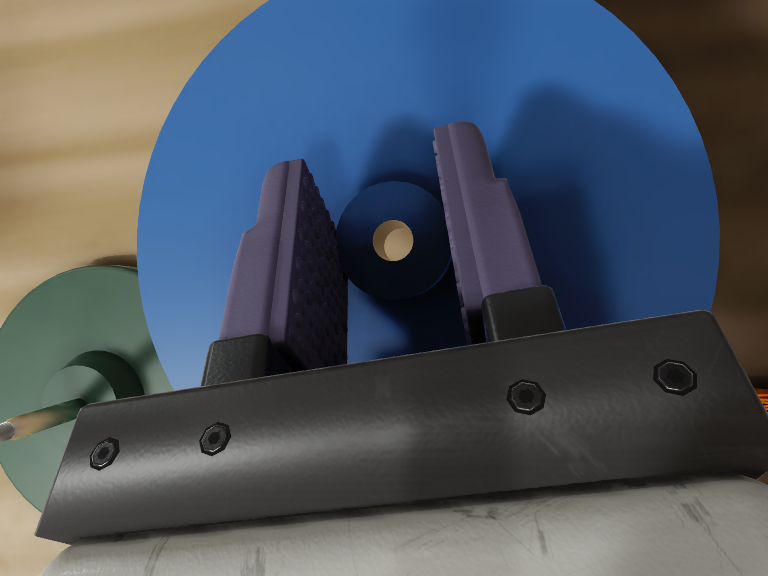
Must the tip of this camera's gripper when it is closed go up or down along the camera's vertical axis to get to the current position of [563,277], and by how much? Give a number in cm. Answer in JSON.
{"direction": "down", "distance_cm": 2.0}

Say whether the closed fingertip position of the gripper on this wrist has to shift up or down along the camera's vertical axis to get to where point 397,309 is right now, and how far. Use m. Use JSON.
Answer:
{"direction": "down", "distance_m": 0.030}

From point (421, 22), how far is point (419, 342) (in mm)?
96

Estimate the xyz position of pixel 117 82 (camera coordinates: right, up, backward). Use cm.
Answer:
(-15.4, 11.9, -28.0)

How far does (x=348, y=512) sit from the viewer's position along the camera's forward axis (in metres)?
0.061

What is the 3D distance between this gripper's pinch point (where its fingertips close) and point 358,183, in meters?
0.022

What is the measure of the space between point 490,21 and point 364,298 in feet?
0.293

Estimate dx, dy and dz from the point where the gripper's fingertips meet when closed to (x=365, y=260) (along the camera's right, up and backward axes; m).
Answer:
(-0.005, -0.016, -0.003)

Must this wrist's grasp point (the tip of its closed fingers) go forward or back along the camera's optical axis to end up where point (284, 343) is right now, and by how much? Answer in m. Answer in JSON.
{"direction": "back", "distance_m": 0.043}

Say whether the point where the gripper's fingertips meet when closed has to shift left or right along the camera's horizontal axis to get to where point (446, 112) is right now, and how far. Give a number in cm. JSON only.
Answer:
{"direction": "right", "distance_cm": 1.8}

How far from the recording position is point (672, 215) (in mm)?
134

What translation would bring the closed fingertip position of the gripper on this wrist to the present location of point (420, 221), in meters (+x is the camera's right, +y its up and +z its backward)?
(0.009, -0.006, 0.000)

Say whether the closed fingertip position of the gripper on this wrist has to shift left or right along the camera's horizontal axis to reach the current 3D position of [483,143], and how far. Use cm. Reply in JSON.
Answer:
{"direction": "right", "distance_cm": 2.1}

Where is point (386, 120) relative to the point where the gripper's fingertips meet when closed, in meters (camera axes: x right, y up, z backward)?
(0.000, 0.027, -0.018)

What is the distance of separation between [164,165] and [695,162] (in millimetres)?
160

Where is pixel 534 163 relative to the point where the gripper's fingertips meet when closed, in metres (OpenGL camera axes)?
(0.043, 0.012, -0.011)

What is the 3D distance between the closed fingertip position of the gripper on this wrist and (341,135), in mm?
33

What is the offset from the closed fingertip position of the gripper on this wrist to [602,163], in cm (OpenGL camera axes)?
(6.2, 1.2, -0.8)

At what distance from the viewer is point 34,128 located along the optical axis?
289 mm

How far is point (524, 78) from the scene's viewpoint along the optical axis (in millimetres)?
140
